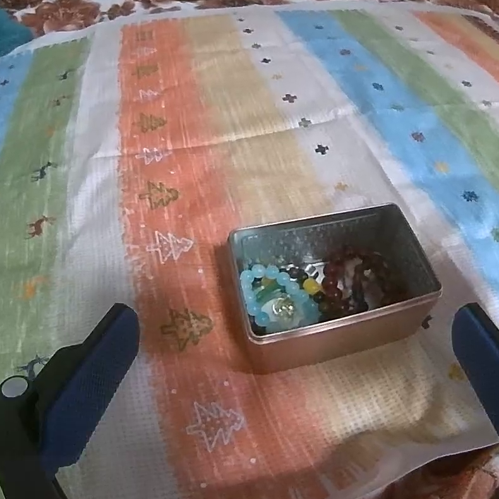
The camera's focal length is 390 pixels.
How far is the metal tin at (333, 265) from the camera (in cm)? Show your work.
True size: about 10.9 cm
Edge pixels: (325, 215), (348, 354)
Apparent size = sqrt((348 - 325)^2 + (354 - 215)^2) = 141 px
Distance from the camera = focal length * true size / apparent size = 390 * 10.9 / 141 = 30.1 cm
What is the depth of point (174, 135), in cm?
45.0
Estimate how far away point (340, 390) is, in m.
0.262
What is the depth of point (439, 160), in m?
0.459
